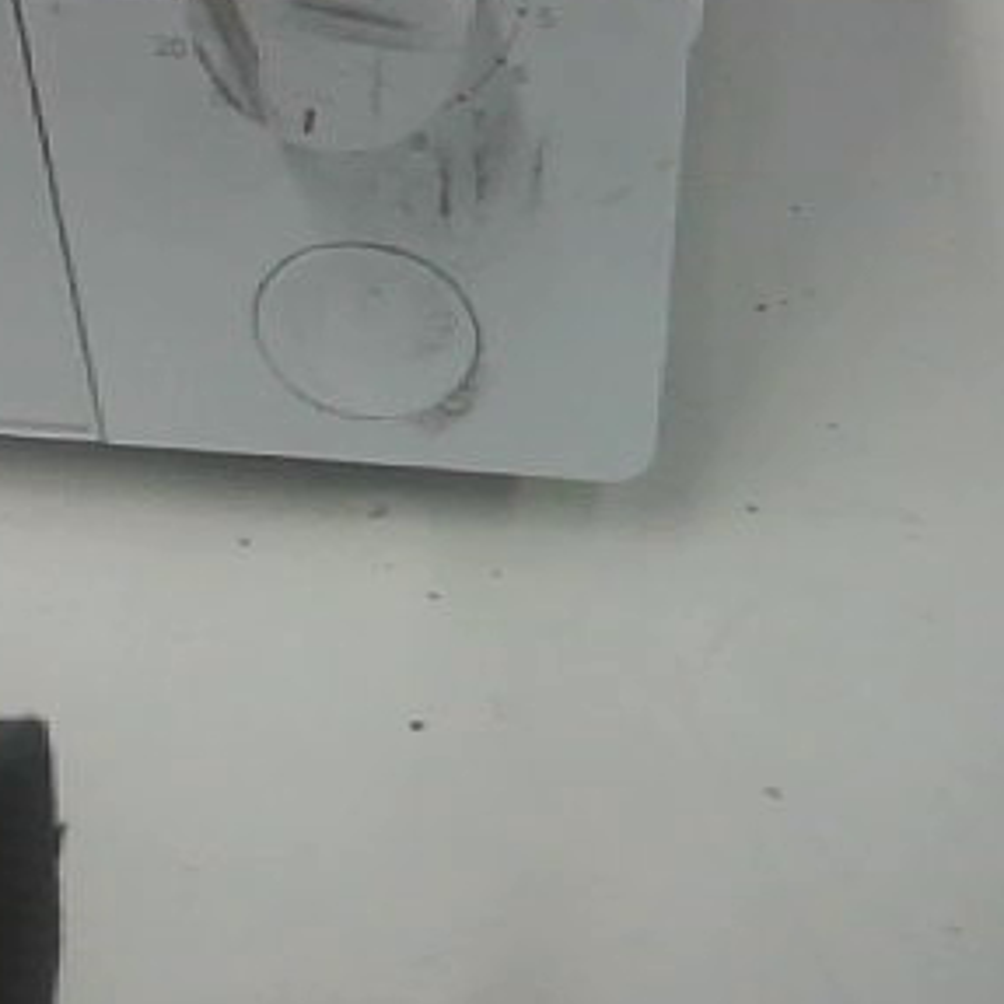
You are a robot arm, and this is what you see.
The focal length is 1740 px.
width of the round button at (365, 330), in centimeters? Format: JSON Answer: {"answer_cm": 3.5}
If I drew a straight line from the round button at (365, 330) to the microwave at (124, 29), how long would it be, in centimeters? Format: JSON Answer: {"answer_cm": 5.9}
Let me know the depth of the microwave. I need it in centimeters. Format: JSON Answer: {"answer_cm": 24.3}
